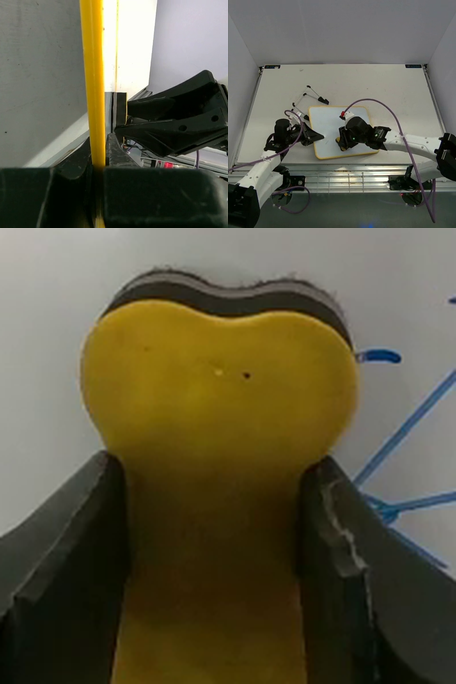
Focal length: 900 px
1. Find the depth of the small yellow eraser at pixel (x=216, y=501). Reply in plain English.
The small yellow eraser at pixel (x=216, y=501) has a depth from the camera of 13.6 cm.
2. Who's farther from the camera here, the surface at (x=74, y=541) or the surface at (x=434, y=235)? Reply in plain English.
Between the surface at (x=74, y=541) and the surface at (x=434, y=235), the object deeper in the scene is the surface at (x=434, y=235).
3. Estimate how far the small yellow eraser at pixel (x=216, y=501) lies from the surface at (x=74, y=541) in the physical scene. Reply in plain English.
Going straight from the surface at (x=74, y=541) to the small yellow eraser at pixel (x=216, y=501) covers 3.5 cm.
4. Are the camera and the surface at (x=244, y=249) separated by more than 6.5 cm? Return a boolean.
True
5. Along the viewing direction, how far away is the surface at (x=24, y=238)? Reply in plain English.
The surface at (x=24, y=238) has a depth from the camera of 14.3 cm.
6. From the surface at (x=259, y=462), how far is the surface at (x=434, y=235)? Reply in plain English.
The direct distance between the surface at (x=259, y=462) and the surface at (x=434, y=235) works out to 4.7 cm.
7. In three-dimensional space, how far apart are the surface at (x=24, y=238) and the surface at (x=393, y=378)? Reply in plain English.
The vector from the surface at (x=24, y=238) to the surface at (x=393, y=378) has a length of 6.4 cm.
